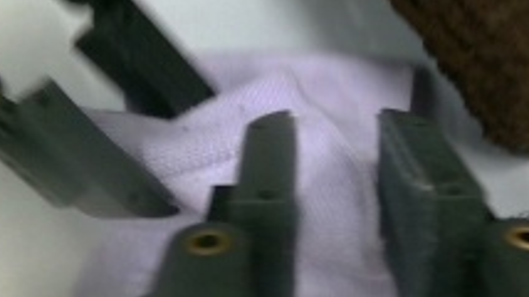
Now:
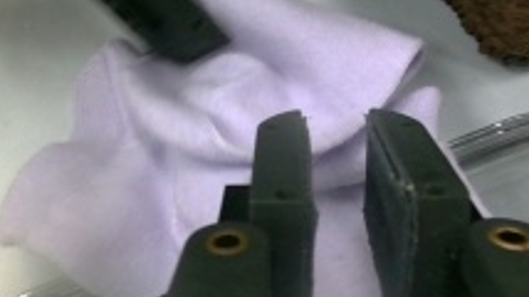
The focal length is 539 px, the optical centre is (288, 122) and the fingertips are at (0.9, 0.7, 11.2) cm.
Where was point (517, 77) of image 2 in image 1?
[523, 164]
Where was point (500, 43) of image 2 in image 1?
[506, 134]
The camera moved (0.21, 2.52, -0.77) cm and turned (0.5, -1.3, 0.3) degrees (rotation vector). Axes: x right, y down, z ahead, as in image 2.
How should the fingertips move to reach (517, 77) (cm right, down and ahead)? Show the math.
Match in image 1: (523, 164)
Lens distortion: small
With the camera's turn undone = (523, 164) rotated by (-0.5, 1.3, -0.3) degrees = (538, 168)
Parallax in y = 168 − 77 = 91 px
Pixels from centre = 168 − 122 = 46 px
Depth = (focal length × move down − pixels from centre × move ahead) / parallax = (539 × 2.52 − 46 × (-0.77)) / 91 = (1358.28 − (-35.42)) / 91 = 1393.7 / 91 = 15.3 cm
Right of the camera = (x − centre x) × depth / focal length = (517 − 288) × 15.3 / 539 = 6.5 cm
Down from the camera = (y − centre y) × depth / focal length = (77 − 122) × 15.3 / 539 = -1.3 cm
Offset = (right, down, depth) − fingertips = (6.5, -1.3, 15.3) − (0.9, 0.7, 11.2) = (5.6, -2.0, 4.1) cm
Between the fingers? no
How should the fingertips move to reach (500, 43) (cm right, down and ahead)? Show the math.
Match in image 1: (506, 134)
Lens distortion: small
With the camera's turn undone = (506, 134) rotated by (-0.5, 1.3, -0.3) degrees = (520, 138)
Parallax in y = 138 − 43 = 95 px
Pixels from centre = 138 − 122 = 16 px
Depth = (focal length × move down − pixels from centre × move ahead) / parallax = (539 × 2.52 − 16 × (-0.77)) / 95 = (1358.28 − (-12.32)) / 95 = 1370.6 / 95 = 14.4 cm
Right of the camera = (x − centre x) × depth / focal length = (500 − 288) × 14.4 / 539 = 5.7 cm
Down from the camera = (y − centre y) × depth / focal length = (43 − 122) × 14.4 / 539 = -2.1 cm
Offset = (right, down, depth) − fingertips = (5.7, -2.1, 14.4) − (0.9, 0.7, 11.2) = (4.8, -2.8, 3.2) cm
Between the fingers? no
